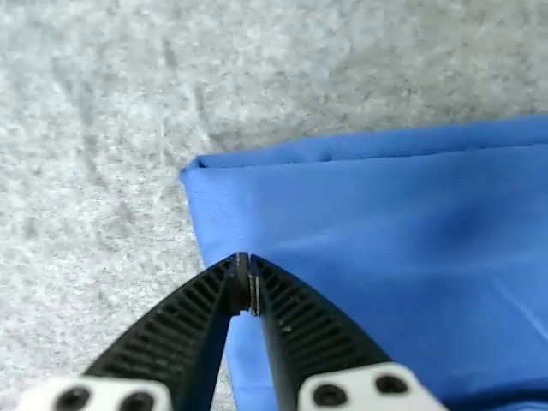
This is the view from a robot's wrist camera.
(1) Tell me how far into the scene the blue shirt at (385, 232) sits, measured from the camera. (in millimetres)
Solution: 144
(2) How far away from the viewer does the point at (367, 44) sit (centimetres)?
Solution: 12.5
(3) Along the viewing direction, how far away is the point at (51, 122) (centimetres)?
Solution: 13.8
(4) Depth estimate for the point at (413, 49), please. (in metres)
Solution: 0.126
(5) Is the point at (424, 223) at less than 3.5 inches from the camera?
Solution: no
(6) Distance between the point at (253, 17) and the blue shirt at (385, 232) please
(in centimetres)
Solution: 8.7
